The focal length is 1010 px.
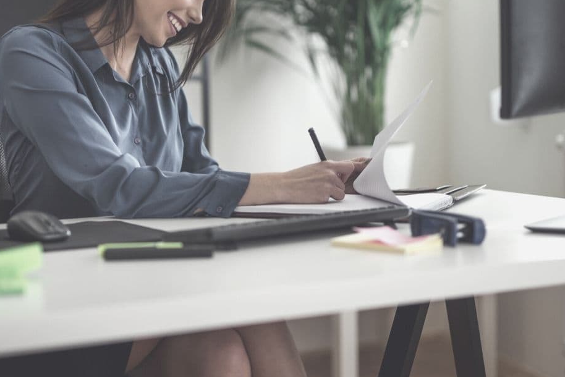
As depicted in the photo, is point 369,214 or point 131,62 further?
point 131,62

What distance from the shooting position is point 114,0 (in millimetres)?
1723

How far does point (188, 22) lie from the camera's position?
5.97 ft

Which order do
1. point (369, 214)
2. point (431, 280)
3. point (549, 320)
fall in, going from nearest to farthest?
point (431, 280) → point (369, 214) → point (549, 320)

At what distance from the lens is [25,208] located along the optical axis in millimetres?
1650

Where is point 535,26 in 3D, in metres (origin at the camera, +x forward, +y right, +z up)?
(1.27, 0.32, 0.20)

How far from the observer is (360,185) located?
151 cm

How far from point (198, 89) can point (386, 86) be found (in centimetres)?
62

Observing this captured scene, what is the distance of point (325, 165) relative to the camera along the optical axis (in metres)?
1.52

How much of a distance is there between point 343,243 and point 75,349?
0.37 m

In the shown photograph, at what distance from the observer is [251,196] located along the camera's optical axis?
57.6 inches

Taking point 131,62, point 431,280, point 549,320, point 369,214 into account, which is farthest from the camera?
point 549,320

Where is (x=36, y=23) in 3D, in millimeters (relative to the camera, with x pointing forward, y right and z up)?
(1655, -406, 271)

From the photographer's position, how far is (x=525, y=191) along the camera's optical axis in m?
3.12

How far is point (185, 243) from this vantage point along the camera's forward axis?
1.16 m

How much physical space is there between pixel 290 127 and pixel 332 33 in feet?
1.51

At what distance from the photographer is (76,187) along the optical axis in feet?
4.76

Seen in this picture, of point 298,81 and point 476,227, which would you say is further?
point 298,81

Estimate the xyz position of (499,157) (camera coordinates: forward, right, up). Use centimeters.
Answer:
(330, 70, 10)

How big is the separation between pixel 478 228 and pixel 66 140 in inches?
24.2

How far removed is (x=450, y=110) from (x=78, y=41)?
2130 mm

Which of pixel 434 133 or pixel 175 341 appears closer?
pixel 175 341

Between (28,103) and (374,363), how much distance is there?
2109mm
